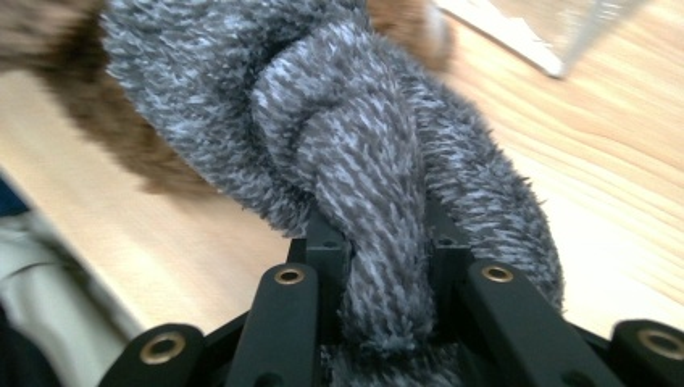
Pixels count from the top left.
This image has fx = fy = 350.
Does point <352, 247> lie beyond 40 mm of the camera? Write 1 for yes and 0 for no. 1
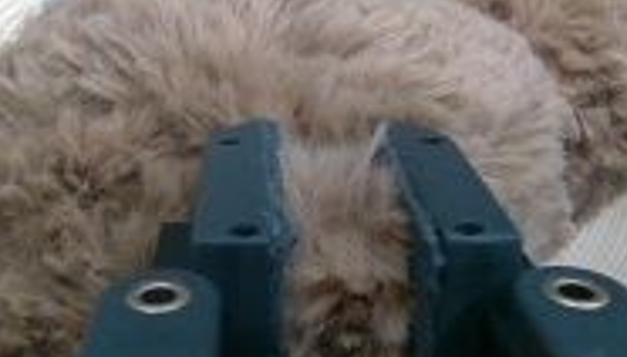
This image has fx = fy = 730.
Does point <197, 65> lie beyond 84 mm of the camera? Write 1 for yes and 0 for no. 1
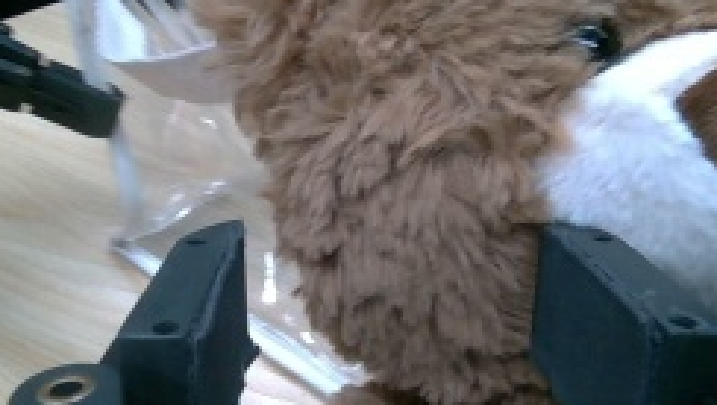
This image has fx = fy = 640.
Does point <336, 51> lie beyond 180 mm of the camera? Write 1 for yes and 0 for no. 0
